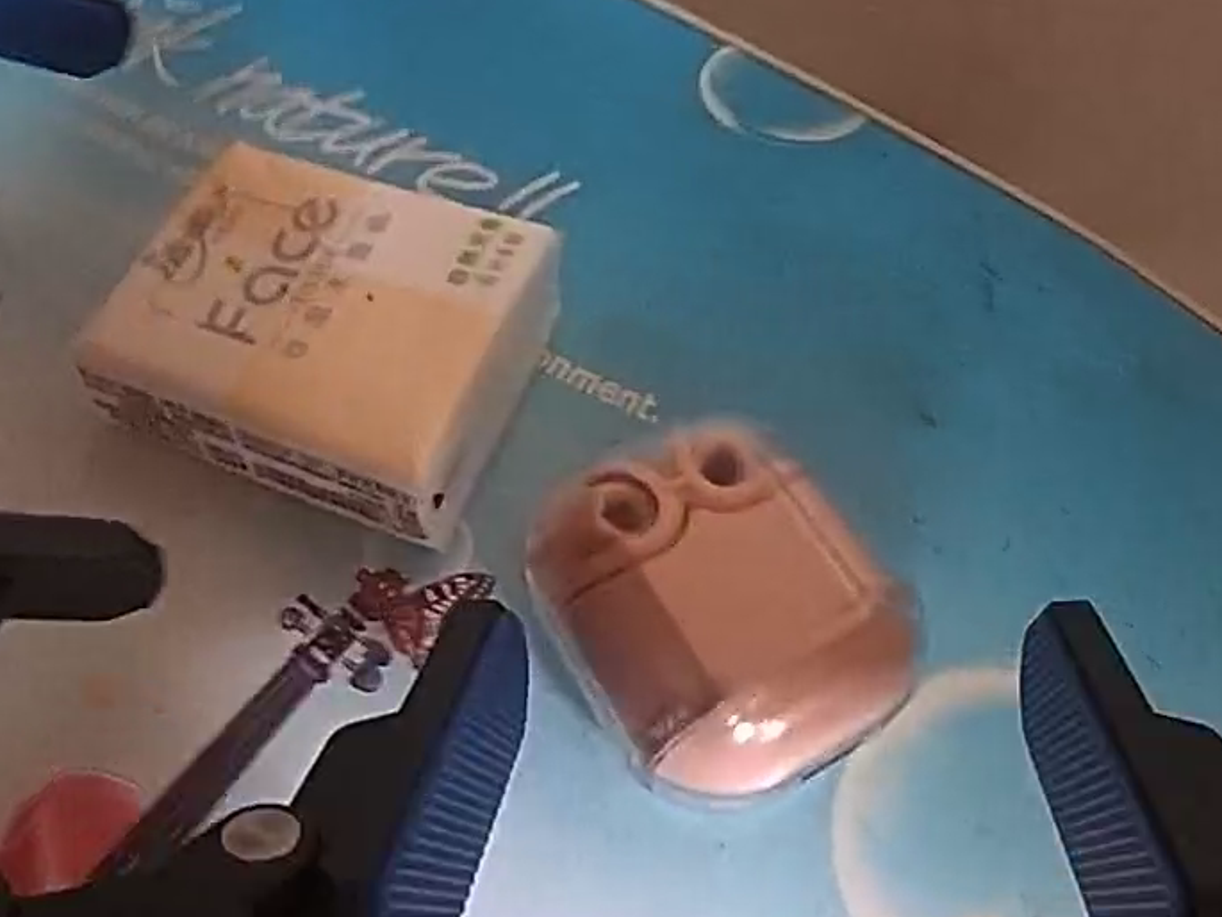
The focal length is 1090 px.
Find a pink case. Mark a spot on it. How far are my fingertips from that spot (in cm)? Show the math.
Where the fingertips would meet: pixel (780, 636), depth ≈ 12.9 cm
Pink case: pixel (712, 594), depth ≈ 12.0 cm
Ahead = object depth − fingertip depth = 12.0 − 12.9 = -0.9 cm
Right of the fingertips ≈ -0.8 cm
Down from the fingertips ≈ -0.7 cm
Straight-line distance = √(ahead² + right² + down²) = √((-0.9)² + (-0.8)² + (-0.7)²) = 1.4 cm
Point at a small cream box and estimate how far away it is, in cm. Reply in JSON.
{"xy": [336, 338], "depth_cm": 14.0}
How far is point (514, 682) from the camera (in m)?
0.112
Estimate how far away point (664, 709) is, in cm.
11.6
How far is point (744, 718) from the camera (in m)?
0.115
